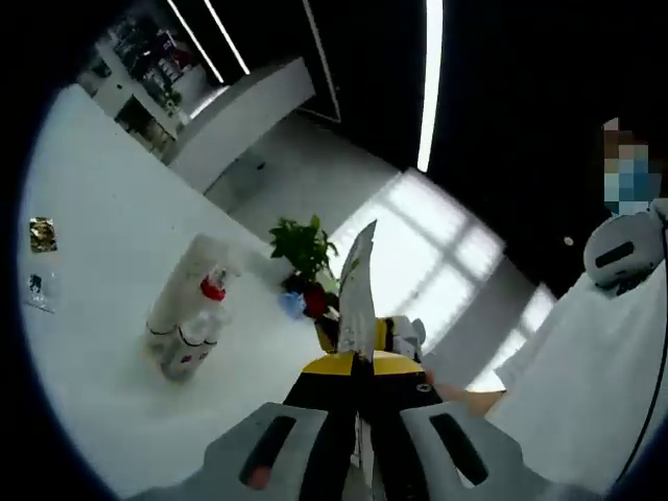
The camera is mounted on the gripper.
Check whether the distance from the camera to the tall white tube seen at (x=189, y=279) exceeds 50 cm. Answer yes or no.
no

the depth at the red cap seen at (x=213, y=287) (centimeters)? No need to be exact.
It's about 24 cm away.

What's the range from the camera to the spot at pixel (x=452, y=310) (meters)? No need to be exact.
Approximately 2.17 m.

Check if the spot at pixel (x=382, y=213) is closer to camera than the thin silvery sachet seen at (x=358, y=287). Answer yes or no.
no

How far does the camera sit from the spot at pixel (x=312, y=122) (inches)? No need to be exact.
The camera is 120 in from the spot at pixel (x=312, y=122).

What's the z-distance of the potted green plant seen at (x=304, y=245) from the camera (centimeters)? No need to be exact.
That's 107 cm.

